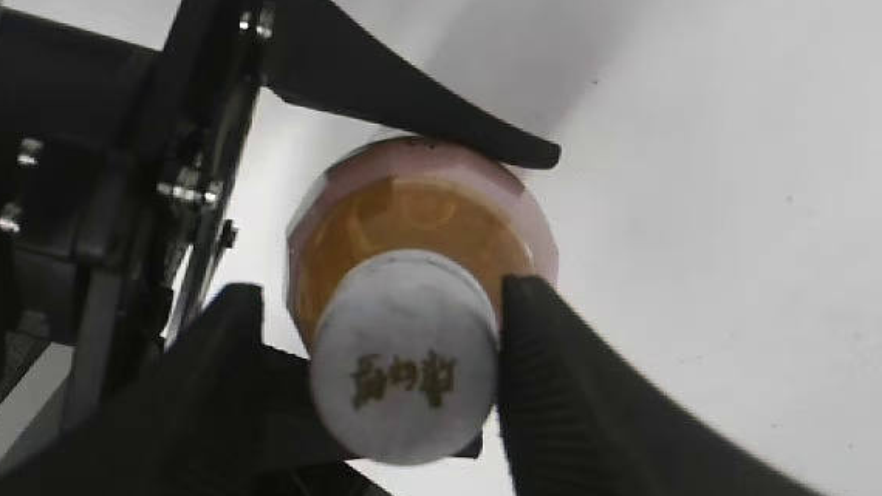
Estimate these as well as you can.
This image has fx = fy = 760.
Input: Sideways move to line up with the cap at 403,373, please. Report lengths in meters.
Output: Right by 0.003 meters
